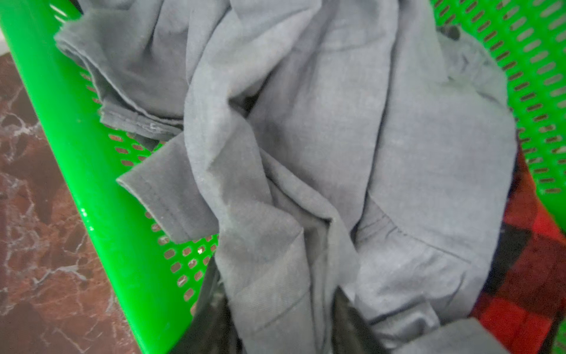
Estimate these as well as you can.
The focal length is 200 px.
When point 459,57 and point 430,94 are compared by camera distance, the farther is point 459,57.
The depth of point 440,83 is 9.9 centimetres.
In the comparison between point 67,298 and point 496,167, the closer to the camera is point 496,167.
